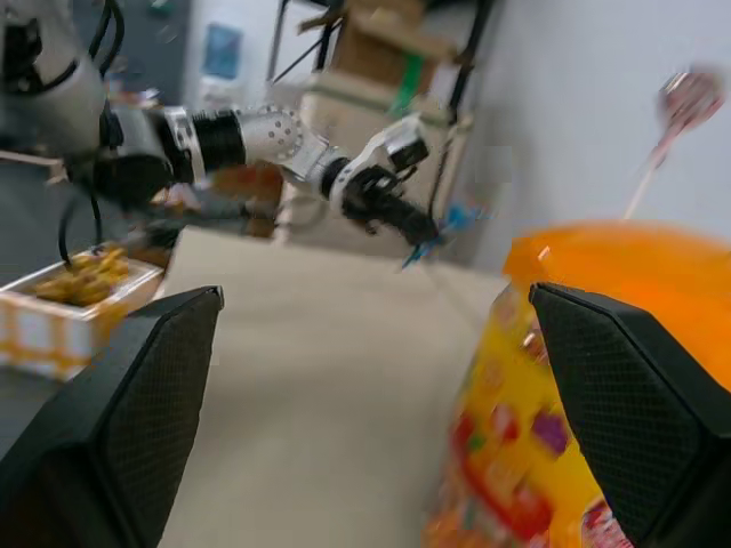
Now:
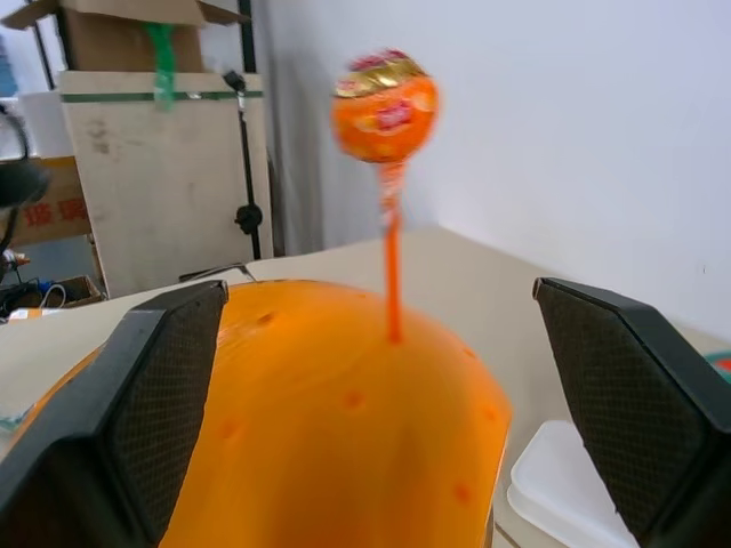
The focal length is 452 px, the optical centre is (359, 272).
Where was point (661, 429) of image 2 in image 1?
on the gripper
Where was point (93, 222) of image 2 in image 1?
[298, 194]
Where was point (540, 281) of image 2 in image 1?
on the gripper
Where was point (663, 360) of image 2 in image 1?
on the gripper
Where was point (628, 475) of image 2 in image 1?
on the gripper
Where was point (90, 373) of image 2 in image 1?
on the gripper
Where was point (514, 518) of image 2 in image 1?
hidden
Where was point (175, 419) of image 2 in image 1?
on the gripper
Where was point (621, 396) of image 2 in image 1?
on the gripper
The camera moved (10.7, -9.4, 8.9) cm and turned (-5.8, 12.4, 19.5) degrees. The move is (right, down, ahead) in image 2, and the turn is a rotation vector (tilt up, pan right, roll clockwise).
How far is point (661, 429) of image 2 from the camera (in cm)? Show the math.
In image 1: it moves with the camera, so can't triangulate
Estimated depth ≈ 6.3 cm
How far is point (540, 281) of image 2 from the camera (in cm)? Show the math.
In image 1: it moves with the camera, so can't triangulate
Estimated depth ≈ 10.4 cm
